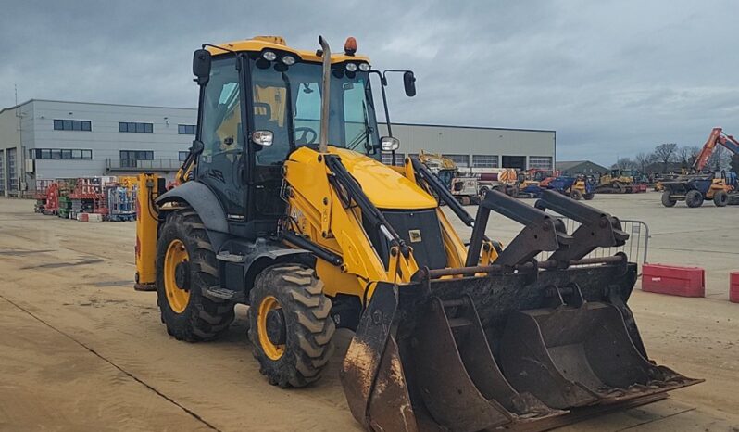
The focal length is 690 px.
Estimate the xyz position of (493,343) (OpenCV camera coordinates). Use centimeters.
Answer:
(94, 97, 529)

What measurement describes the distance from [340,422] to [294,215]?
2.16 metres

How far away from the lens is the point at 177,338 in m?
7.65

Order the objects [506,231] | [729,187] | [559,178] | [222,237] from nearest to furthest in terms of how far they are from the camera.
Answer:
[222,237] < [506,231] < [729,187] < [559,178]

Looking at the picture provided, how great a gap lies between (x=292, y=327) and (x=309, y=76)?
109 inches

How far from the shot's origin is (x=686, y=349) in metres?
7.34

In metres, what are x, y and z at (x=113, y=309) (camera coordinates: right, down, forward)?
(-3.53, 1.28, 9.55)

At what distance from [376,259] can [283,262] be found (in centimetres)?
98

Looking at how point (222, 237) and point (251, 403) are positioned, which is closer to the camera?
point (251, 403)

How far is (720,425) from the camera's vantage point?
200 inches

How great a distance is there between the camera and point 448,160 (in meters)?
51.3

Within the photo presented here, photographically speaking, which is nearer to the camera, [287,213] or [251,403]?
[251,403]

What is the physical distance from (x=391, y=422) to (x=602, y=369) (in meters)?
1.91

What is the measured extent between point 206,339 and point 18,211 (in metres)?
35.6

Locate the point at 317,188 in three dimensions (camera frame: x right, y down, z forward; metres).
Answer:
(-0.47, -0.25, 6.22)

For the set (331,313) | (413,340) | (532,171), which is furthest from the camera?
(532,171)

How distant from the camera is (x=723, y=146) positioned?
44.7 m

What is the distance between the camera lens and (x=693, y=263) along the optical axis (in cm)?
1452

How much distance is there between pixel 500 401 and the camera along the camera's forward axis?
4.72m

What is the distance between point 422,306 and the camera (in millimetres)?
4871

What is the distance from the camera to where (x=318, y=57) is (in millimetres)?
7074

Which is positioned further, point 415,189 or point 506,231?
point 506,231

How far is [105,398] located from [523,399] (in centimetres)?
341
